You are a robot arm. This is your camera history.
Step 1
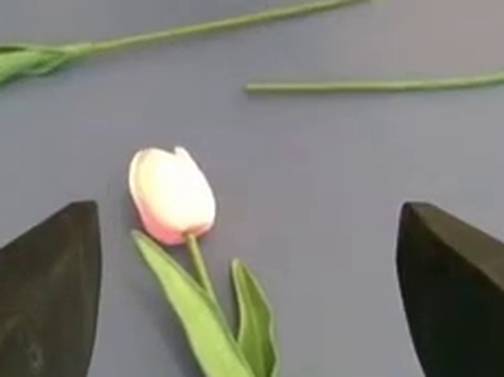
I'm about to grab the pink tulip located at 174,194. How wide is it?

Approximately 3.6 cm.

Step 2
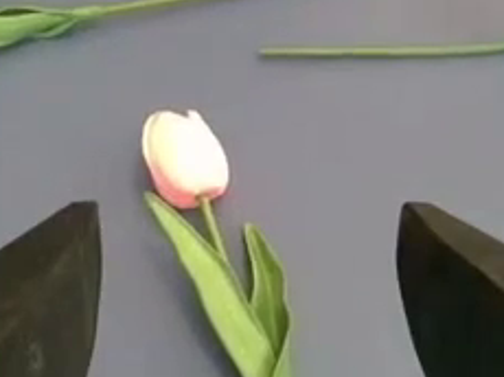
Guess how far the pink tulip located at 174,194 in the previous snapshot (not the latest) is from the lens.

Around 32.0 cm.

